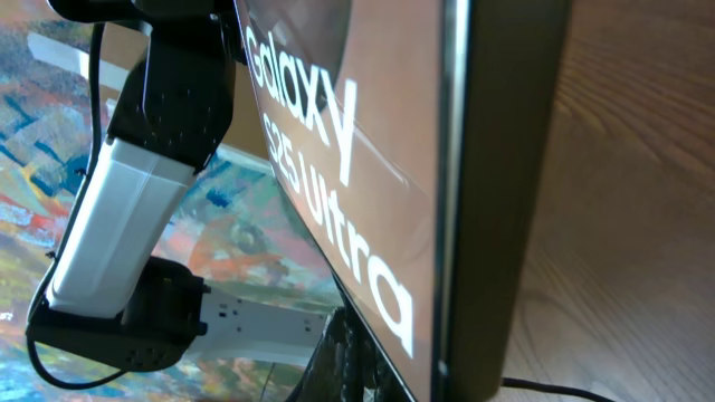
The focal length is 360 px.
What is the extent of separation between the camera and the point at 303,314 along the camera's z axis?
1.420ft

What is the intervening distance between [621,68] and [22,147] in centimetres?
111.1

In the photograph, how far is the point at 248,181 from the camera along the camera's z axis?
0.992 metres

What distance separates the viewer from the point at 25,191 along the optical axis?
2.720 feet

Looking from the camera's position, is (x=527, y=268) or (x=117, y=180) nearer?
(x=117, y=180)

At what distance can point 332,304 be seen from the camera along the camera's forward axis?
1318 mm

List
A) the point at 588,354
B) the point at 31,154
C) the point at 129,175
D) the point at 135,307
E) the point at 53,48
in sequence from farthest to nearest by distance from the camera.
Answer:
the point at 31,154, the point at 53,48, the point at 588,354, the point at 135,307, the point at 129,175

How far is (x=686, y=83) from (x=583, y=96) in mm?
108

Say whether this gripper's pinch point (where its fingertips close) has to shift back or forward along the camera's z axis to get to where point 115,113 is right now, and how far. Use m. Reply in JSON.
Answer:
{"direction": "forward", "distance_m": 0.104}

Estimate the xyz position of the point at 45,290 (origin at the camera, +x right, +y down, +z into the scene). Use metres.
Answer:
(-0.238, 0.070, 0.276)

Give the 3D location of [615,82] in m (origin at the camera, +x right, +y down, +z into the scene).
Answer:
(0.331, -0.149, 0.456)

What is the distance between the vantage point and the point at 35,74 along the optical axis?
2.370 ft

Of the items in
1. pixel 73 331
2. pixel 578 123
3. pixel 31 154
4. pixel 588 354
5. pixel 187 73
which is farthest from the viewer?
pixel 31 154

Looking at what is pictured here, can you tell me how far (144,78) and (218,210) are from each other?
0.867 m

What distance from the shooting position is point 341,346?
7.1cm

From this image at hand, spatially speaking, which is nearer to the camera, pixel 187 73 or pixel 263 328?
pixel 187 73

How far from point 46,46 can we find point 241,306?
707 millimetres

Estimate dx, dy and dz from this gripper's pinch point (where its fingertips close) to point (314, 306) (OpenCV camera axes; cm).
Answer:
(-14.3, 35.1, 120.8)

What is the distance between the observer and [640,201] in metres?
0.391

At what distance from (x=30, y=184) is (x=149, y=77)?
2.946 feet

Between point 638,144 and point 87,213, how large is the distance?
0.534 metres

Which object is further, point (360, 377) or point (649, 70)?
point (649, 70)

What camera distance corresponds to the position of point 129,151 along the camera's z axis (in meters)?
0.212

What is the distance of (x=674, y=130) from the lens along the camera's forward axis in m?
0.386

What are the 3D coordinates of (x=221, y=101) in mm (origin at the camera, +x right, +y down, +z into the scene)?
(-77, -57, 209)

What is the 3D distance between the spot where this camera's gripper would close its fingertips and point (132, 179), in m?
0.196

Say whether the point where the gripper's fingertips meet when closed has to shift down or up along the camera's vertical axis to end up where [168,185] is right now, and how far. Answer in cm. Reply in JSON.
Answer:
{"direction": "up", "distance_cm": 4.4}
